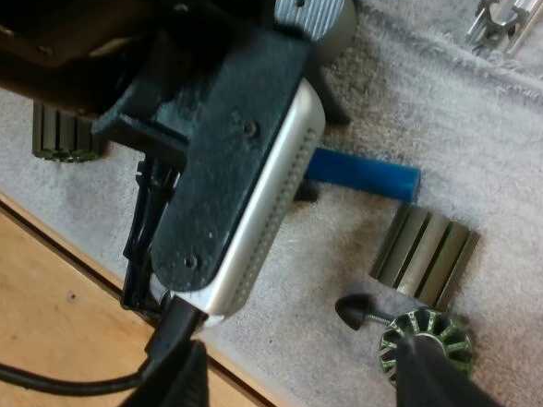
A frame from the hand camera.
The depth of the blue cylinder at pixel x=368, y=175 is 29 centimeters.
Measured point to point, the point at x=352, y=233 and the blue cylinder at pixel x=368, y=175 are 3 centimeters apart.
Relative to the camera, the point at x=460, y=333 sits at a depth of 24 centimeters.
From where the picture was taken, the point at x=7, y=41 is about 17 centimeters away.
Looking through the camera, the point at x=175, y=119 is about 20 centimeters away.
As the crow flies, the point at x=460, y=333 to the point at x=7, y=41 is 21 centimeters.
The z-distance from the camera to the point at x=352, y=233 is 31 centimeters.
